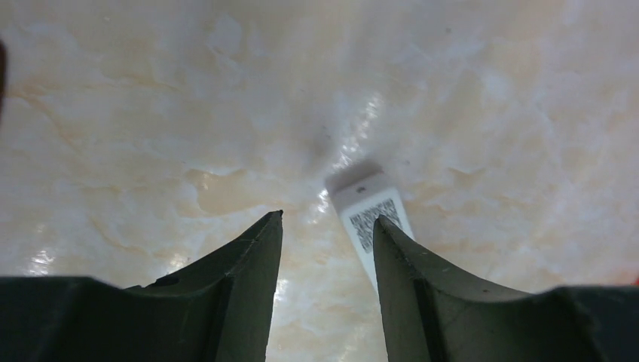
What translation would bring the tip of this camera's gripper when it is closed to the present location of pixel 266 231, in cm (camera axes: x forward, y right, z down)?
(-3.2, -2.1, -0.1)

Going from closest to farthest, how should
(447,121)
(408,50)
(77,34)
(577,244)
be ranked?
1. (77,34)
2. (408,50)
3. (447,121)
4. (577,244)

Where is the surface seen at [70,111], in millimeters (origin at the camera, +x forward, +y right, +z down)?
(147, -116, -31)

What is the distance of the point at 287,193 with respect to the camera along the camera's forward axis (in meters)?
0.187

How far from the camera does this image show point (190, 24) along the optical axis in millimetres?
141

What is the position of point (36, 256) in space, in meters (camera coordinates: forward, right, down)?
(0.174, -0.156, 0.040)

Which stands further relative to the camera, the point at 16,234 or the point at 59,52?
the point at 16,234

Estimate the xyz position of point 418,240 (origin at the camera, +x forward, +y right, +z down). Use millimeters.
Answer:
(223, 64, 40)

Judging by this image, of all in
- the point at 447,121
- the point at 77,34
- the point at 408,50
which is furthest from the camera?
the point at 447,121

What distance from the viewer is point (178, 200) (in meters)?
0.176

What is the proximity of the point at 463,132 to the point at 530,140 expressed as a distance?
0.049m

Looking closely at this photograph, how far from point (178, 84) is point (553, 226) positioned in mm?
270

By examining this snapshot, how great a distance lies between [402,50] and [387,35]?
1.1 centimetres

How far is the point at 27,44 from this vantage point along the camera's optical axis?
13.3 cm

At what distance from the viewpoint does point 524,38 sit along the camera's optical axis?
173 mm

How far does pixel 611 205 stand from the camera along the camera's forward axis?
246mm

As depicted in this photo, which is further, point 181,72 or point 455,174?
point 455,174

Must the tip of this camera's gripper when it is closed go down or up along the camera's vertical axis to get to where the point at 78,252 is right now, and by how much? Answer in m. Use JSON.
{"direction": "down", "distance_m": 0.020}

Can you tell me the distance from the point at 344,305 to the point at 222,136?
0.493 ft

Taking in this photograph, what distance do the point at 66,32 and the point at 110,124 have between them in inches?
1.59

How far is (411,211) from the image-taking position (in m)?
0.210

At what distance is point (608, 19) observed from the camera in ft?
0.581

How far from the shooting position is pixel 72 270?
0.182m

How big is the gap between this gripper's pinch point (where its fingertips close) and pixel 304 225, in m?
0.052

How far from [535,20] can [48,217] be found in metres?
0.274

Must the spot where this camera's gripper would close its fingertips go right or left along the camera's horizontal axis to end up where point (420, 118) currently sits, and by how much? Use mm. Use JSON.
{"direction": "right", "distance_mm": 54}

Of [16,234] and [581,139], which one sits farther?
[581,139]
